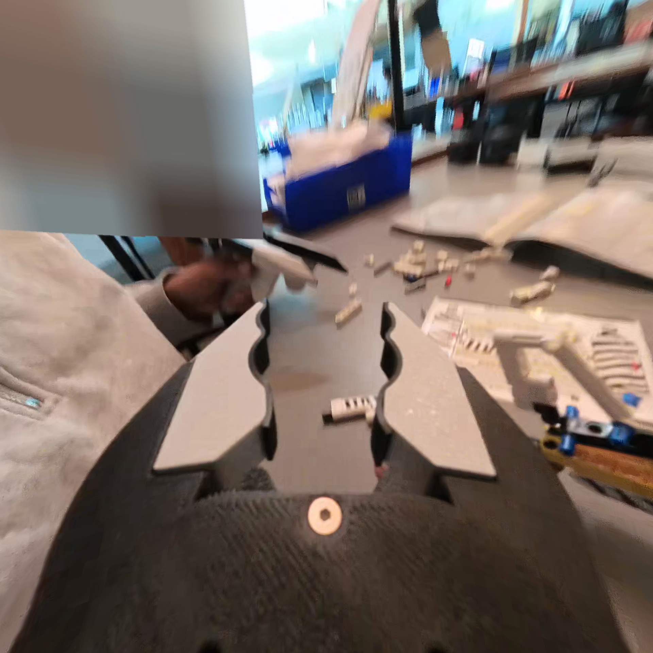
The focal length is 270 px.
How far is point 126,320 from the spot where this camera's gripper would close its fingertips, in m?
0.197

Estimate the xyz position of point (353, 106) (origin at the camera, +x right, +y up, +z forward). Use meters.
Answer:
(0.101, 0.830, 1.034)

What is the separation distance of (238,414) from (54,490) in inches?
6.30

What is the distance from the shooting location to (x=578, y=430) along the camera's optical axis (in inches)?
4.43

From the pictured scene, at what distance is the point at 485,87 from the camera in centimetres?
188.2

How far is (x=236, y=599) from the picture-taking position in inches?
1.60

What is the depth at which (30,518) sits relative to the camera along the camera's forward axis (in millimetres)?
134

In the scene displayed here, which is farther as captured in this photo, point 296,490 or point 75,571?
point 296,490

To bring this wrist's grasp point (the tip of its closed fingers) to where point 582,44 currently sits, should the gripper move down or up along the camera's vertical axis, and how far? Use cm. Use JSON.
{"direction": "up", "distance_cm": 270.6}

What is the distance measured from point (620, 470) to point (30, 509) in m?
0.266

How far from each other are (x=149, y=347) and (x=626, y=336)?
37.4cm

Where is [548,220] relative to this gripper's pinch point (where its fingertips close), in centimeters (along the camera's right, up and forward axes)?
(24.1, 10.0, 14.5)

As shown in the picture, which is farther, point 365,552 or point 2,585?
point 2,585

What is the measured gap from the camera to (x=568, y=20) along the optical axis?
3.755 meters

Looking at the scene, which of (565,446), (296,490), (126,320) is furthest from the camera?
(126,320)

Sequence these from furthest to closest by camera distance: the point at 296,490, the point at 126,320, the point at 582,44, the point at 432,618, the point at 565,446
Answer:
the point at 582,44 > the point at 126,320 > the point at 296,490 > the point at 565,446 > the point at 432,618

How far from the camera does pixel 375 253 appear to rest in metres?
0.409

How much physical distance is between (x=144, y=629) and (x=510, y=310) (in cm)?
28.7

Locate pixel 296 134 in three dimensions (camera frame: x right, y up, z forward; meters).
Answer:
(-0.064, 0.408, 0.583)

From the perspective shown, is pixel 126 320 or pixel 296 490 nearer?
pixel 296 490

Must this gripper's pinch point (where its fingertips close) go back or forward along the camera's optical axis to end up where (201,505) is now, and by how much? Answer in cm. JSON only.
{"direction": "back", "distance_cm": 10.2}

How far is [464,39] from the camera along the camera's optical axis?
14.624ft

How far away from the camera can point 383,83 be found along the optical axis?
386.6 cm

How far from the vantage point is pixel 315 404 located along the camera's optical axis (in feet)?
0.724

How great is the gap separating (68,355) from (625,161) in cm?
76.4

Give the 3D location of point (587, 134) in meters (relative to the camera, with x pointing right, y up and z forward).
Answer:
(1.660, 1.217, 1.740)

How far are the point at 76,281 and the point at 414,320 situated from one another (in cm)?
29.4
